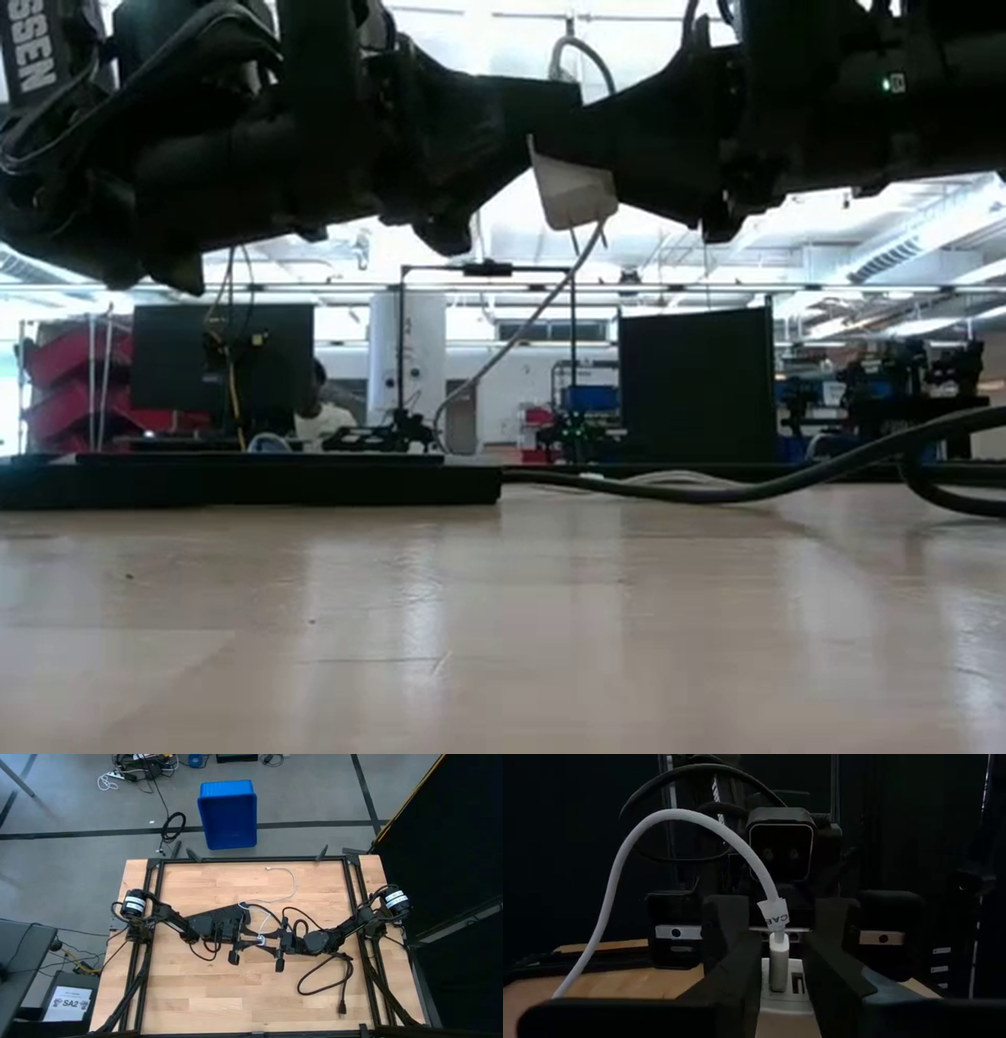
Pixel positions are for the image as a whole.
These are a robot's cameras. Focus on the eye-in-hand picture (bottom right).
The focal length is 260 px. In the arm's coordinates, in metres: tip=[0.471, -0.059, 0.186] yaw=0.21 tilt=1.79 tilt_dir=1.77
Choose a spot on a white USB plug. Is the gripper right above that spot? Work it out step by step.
White USB plug: pixel (777, 960)
Where the gripper would land: (780, 943)
Gap right in the picture: about -0.001 m
Gap up in the picture: about -0.010 m
Picture right, in the arm's axes = (cos(yaw), sin(yaw)) = (cos(0.21), sin(0.21)) = (0.978, 0.208)
Picture up, in the arm's axes = (-sin(yaw), cos(yaw)) = (-0.208, 0.978)
Move = gap right * picture right + gap up * picture up = -0.001 * (0.978, 0.208) + (-0.010) * (-0.208, 0.978) = (0.001, -0.010) m
Target = tip + move = (0.471, -0.059) + (0.001, -0.010) = (0.472, -0.069) m
Distance to move = sqrt(0.001^2 + (-0.010)^2) = 0.010 m
Lined up (within 0.02 m)? 0.010 < 0.02, so yes
